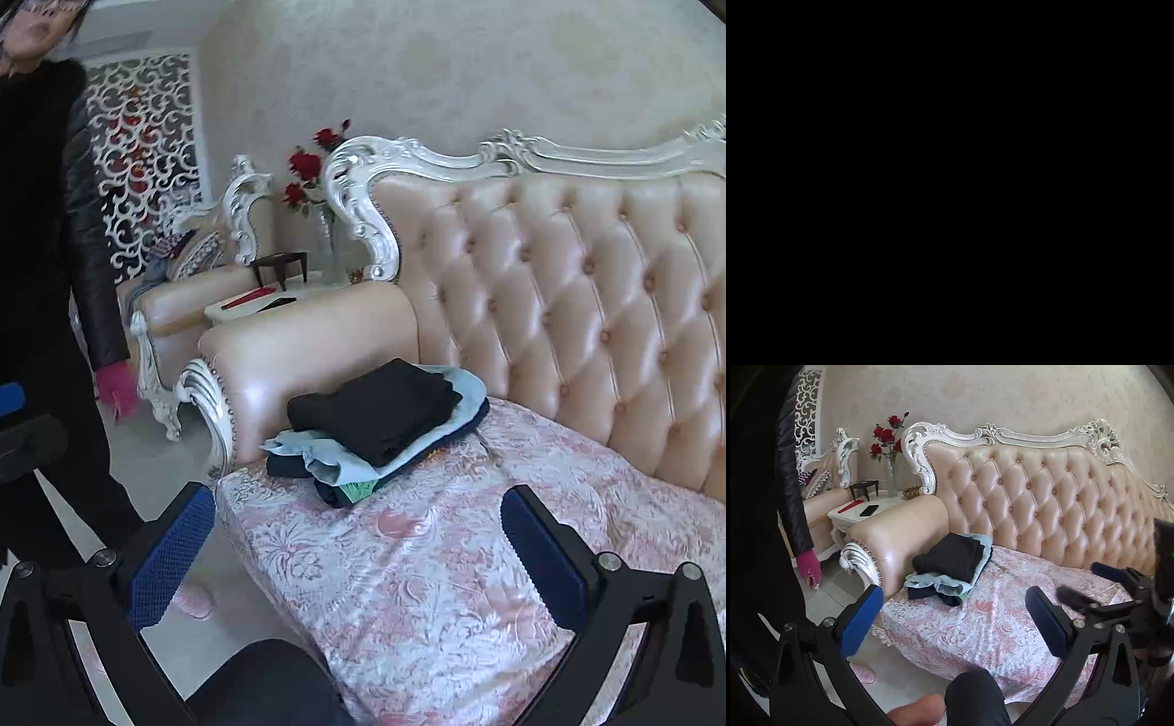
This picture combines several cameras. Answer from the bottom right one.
Prompt: How far from the camera would you say the tufted pink backrest seen at column 1049, row 498 is?
Response: 28.4 inches

Prompt: How far from the camera would you say the white side table seen at column 853, row 513 is?
Response: 34.8 inches

Prompt: How far from the camera would you say the pink floral cover seen at column 994, row 629 is?
Response: 16.0 inches

Prompt: How far from the camera would you say the black garment seen at column 949, row 559 is?
Response: 21.8 inches

Prompt: How far from the camera would you say point column 1050, row 534 is?
Response: 30.1 inches

Prompt: How far from the camera would you say point column 896, row 396 is?
Response: 37.1 inches

Prompt: What's the depth to point column 976, row 504?
Response: 33.6 inches

Prompt: distance from camera to point column 940, row 593?
Response: 19.0 inches

